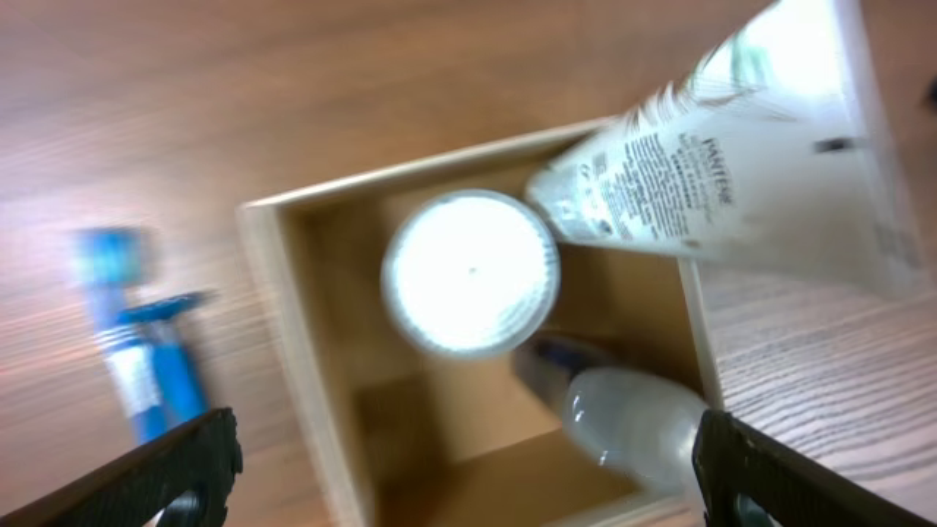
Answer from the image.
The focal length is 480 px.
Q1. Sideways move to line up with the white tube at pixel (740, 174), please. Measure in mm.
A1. 73 millimetres right

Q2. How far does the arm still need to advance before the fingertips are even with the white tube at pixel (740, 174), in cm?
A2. 5.4 centimetres

